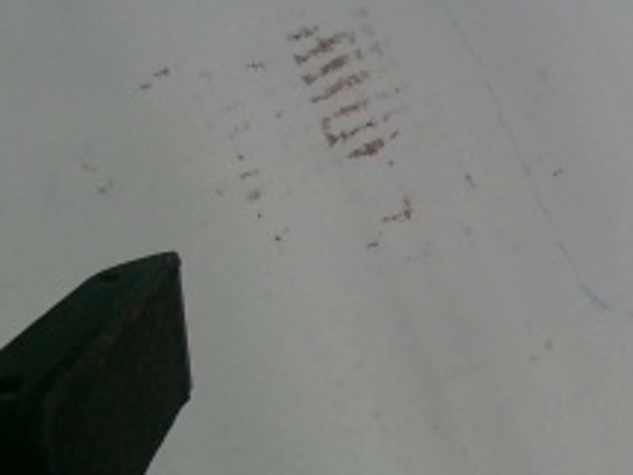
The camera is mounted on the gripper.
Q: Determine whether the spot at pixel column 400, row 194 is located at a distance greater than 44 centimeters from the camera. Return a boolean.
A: False
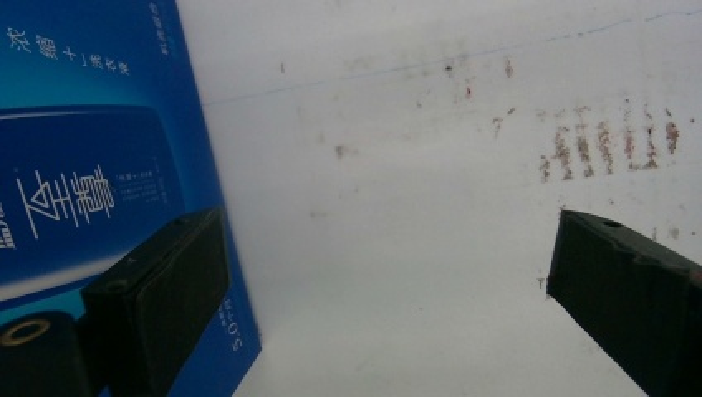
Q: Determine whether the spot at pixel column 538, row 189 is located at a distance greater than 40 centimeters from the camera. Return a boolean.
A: False
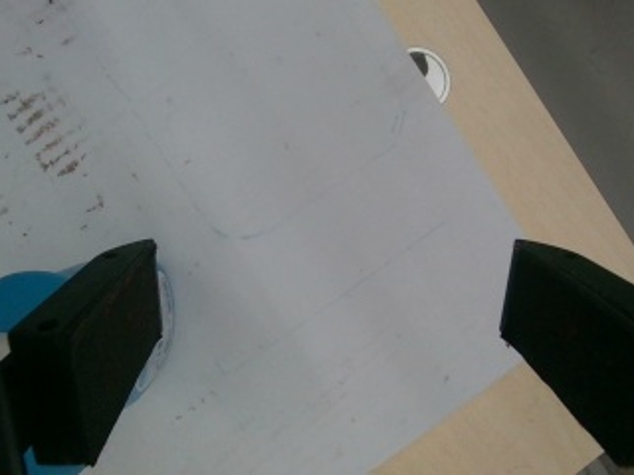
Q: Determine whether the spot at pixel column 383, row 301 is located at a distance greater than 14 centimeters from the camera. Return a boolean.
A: True
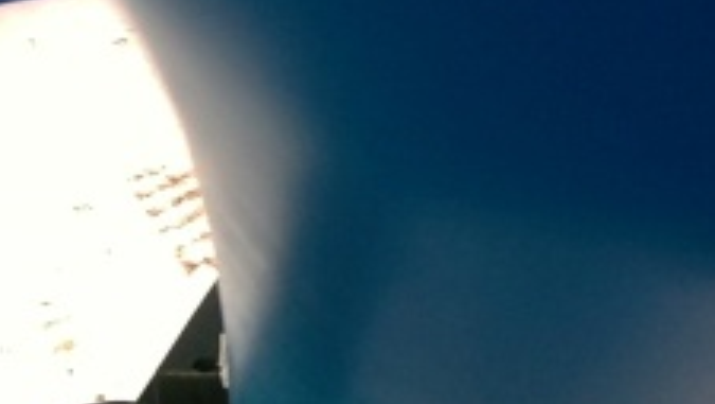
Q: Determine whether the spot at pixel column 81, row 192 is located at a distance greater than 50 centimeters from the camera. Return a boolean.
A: False
